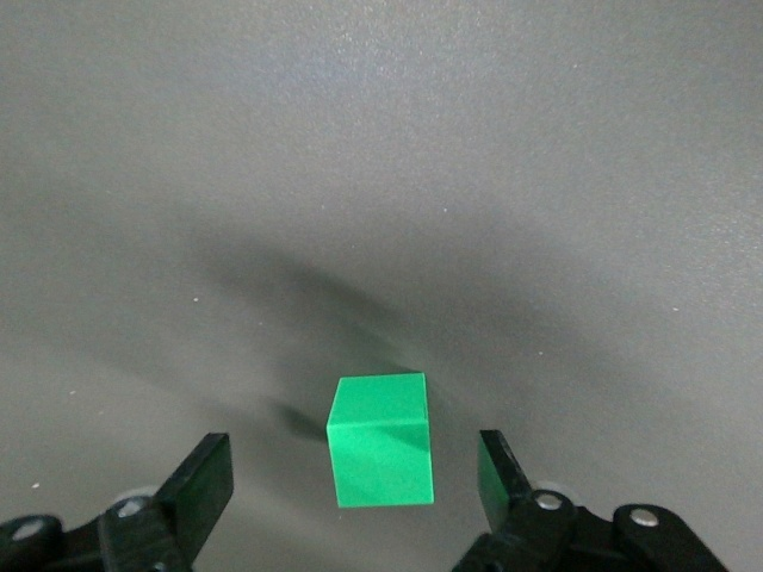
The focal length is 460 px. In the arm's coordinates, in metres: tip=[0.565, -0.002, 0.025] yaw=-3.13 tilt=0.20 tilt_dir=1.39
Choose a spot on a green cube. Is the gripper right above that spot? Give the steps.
Green cube: at (383, 441)
Spot straight below the gripper: (356, 465)
Error right in the picture ≈ 0.009 m
Error up in the picture ≈ 0.011 m
Picture right, in the arm's axes = (cos(yaw), sin(yaw)) = (cos(-3.13), sin(-3.13)) = (-1.000, -0.012)
Picture up, in the arm's axes = (-sin(yaw), cos(yaw)) = (0.012, -1.000)
Move = error right · picture right + error up · picture up = 0.009 · (-1.000, -0.012) + 0.011 · (0.012, -1.000) = (-0.009, -0.011) m
Target = tip + move = (0.565, -0.002) + (-0.009, -0.011) = (0.556, -0.013) m
Length of the move = √((-0.009)² + (-0.011)²) = 0.014 m
Lined up (within 0.02 m)? 0.014 < 0.02, so yes
